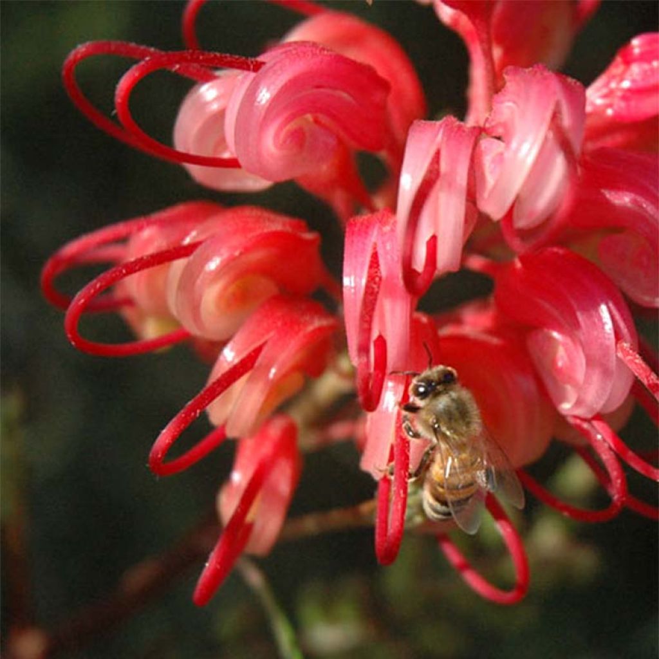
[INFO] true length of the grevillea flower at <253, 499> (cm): 1.7
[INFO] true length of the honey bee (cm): 1.2
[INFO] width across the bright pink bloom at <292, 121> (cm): 1.0
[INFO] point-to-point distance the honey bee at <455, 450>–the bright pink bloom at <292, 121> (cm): 2.8
